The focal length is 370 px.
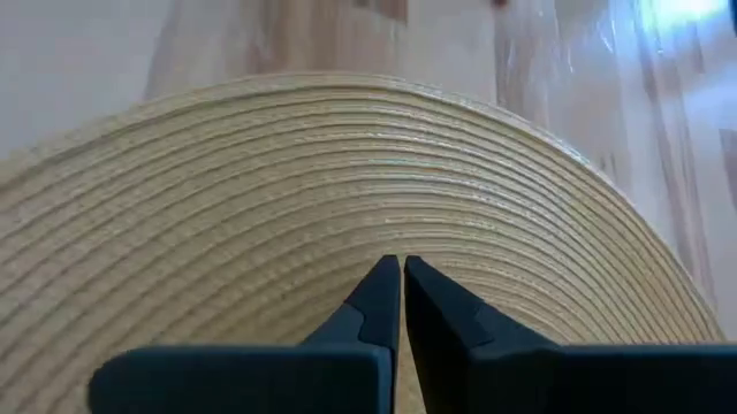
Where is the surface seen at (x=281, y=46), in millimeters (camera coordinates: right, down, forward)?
(-33, -60, 135)

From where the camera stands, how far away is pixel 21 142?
99 millimetres

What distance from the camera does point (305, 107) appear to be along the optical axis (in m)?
0.13

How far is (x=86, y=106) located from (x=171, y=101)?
0.072 feet

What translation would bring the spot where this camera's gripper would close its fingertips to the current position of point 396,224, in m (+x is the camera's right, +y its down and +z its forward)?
(-0.001, -0.014, 0.026)

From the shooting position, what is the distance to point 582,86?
7.68 inches

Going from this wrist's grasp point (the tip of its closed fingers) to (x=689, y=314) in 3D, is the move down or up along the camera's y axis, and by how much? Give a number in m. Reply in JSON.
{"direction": "down", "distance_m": 0.033}

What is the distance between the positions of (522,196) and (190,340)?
0.448 feet

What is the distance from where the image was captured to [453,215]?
0.15 meters

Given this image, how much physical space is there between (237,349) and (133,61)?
0.381 ft

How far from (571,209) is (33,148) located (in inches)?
7.79

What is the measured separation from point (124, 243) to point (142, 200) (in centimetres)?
1.3

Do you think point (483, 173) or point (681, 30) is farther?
point (681, 30)

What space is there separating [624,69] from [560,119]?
7.2 cm

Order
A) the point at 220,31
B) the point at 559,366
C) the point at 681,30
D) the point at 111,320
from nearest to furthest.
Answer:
1. the point at 559,366
2. the point at 111,320
3. the point at 220,31
4. the point at 681,30

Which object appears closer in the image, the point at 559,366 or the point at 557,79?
the point at 559,366

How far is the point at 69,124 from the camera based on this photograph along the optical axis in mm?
104

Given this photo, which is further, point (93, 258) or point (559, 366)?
point (93, 258)

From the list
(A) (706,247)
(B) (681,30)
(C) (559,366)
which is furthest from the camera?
(B) (681,30)

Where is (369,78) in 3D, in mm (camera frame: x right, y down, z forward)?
(-1, -51, 144)

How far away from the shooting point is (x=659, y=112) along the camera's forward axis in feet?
0.71

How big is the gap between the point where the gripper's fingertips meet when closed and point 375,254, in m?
0.02

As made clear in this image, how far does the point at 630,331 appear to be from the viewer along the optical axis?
0.549 feet

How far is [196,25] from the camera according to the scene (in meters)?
0.12

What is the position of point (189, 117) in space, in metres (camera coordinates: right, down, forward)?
(-0.057, -0.029, 0.117)

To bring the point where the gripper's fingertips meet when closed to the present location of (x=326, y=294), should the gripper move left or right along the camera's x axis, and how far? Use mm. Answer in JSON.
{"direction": "left", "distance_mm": 25}

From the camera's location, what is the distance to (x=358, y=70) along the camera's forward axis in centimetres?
14.5
